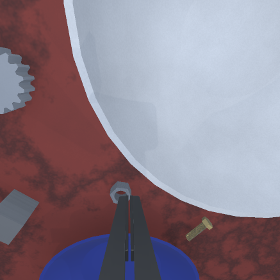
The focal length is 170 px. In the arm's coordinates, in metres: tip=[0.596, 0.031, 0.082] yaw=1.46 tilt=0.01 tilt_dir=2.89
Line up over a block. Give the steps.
Block: pixel (9, 216)
Spot straight below the gripper: (129, 174)
Offset right in the image ≈ -0.089 m
Offset up in the image ≈ -0.020 m
Image right, in the arm's axes = (cos(yaw), sin(yaw)) = (cos(1.46), sin(1.46)) = (0.111, 0.994)
Image up, in the arm's axes = (-sin(yaw), cos(yaw)) = (-0.994, 0.111)
Move = offset right × image right + offset up × image up = -0.089 × (0.111, 0.994) + (-0.020) × (-0.994, 0.111) = (0.010, -0.091) m
Goal = tip + move = (0.596, 0.031) + (0.010, -0.091) = (0.606, -0.060) m
Distance to move = √(0.010² + (-0.091)²) = 0.092 m
Already lined up (within 0.02 m)? 0.092 ≥ 0.02, so no
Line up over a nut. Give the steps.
Nut: pixel (119, 187)
Spot straight below the gripper: (129, 174)
Offset right in the image ≈ -0.007 m
Offset up in the image ≈ -0.008 m
Image right, in the arm's axes = (cos(yaw), sin(yaw)) = (cos(1.46), sin(1.46)) = (0.111, 0.994)
Image up, in the arm's axes = (-sin(yaw), cos(yaw)) = (-0.994, 0.111)
Move = offset right × image right + offset up × image up = -0.007 × (0.111, 0.994) + (-0.008) × (-0.994, 0.111) = (0.007, -0.008) m
Goal = tip + move = (0.596, 0.031) + (0.007, -0.008) = (0.603, 0.023) m
Distance to move = √(0.007² + (-0.008)²) = 0.011 m
Already lined up (within 0.02 m)? 0.011 < 0.02, so yes
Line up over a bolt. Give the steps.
Bolt: pixel (199, 229)
Spot straight below the gripper: (129, 174)
Offset right in the image ≈ 0.067 m
Offset up in the image ≈ -0.057 m
Image right, in the arm's axes = (cos(yaw), sin(yaw)) = (cos(1.46), sin(1.46)) = (0.111, 0.994)
Image up, in the arm's axes = (-sin(yaw), cos(yaw)) = (-0.994, 0.111)
Move = offset right × image right + offset up × image up = 0.067 × (0.111, 0.994) + (-0.057) × (-0.994, 0.111) = (0.064, 0.060) m
Goal = tip + move = (0.596, 0.031) + (0.064, 0.060) = (0.660, 0.091) m
Distance to move = √(0.064² + 0.060²) = 0.088 m
Already lined up (within 0.02 m)? 0.088 ≥ 0.02, so no
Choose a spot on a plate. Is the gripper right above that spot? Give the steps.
Plate: pixel (93, 257)
Spot straight below the gripper: (129, 174)
Offset right in the image ≈ -0.036 m
Offset up in the image ≈ -0.093 m
Image right, in the arm's axes = (cos(yaw), sin(yaw)) = (cos(1.46), sin(1.46)) = (0.111, 0.994)
Image up, in the arm's axes = (-sin(yaw), cos(yaw)) = (-0.994, 0.111)
Move = offset right × image right + offset up × image up = -0.036 × (0.111, 0.994) + (-0.093) × (-0.994, 0.111) = (0.088, -0.046) m
Goal = tip + move = (0.596, 0.031) + (0.088, -0.046) = (0.684, -0.015) m
Distance to move = √(0.088² + (-0.046)²) = 0.099 m
Lined up (within 0.02 m)? 0.099 ≥ 0.02, so no
